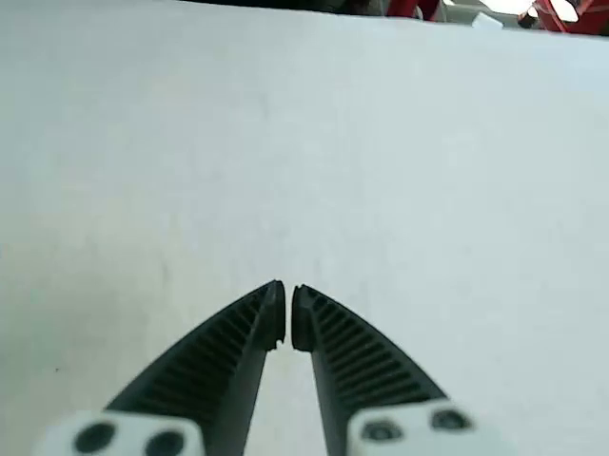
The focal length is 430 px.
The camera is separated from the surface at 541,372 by 284 millimetres.
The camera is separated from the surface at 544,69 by 423 millimetres.
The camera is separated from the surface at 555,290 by 314 millimetres.
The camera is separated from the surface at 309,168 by 335 millimetres.
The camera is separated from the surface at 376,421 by 77 millimetres.
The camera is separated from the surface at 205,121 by 343 millimetres.
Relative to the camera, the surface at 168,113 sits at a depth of 342 millimetres.
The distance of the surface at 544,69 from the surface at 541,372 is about 298 millimetres.
